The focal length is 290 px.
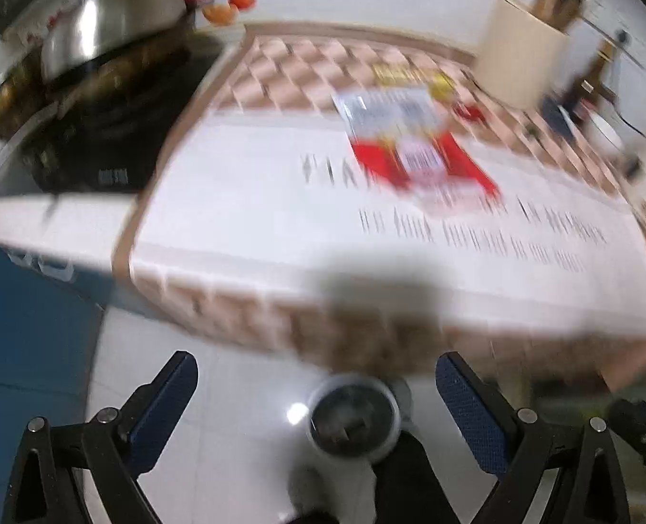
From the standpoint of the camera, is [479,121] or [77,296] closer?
[479,121]

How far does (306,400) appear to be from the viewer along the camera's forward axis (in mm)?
892

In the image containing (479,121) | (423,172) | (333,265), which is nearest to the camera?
(333,265)

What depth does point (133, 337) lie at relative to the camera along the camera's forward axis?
958 mm

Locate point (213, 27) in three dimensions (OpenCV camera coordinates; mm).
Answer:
(-239, -533, 465)

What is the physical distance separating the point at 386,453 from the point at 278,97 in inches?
31.92

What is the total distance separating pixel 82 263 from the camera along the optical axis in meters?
0.288

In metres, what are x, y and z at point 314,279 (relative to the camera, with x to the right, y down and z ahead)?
(-0.007, 0.016, 0.260)

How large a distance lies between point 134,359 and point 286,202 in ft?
3.389

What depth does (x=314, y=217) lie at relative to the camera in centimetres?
28.8

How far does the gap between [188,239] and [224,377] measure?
79.4 centimetres

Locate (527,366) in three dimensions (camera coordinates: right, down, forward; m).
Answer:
(0.327, 0.162, 0.358)

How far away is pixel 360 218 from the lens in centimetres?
28.8

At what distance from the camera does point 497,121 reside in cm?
38.0

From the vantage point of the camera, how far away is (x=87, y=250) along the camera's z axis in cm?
28.0

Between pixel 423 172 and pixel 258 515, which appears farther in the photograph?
pixel 258 515

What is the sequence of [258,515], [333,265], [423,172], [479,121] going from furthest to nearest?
1. [258,515]
2. [479,121]
3. [423,172]
4. [333,265]

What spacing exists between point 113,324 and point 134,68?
1067 mm

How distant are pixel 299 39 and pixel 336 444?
1026mm

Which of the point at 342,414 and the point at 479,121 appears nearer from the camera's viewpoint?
the point at 479,121

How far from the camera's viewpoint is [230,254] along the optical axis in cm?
27.0

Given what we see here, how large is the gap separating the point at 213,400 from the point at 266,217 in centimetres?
85.3

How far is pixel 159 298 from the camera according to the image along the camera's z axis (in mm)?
318
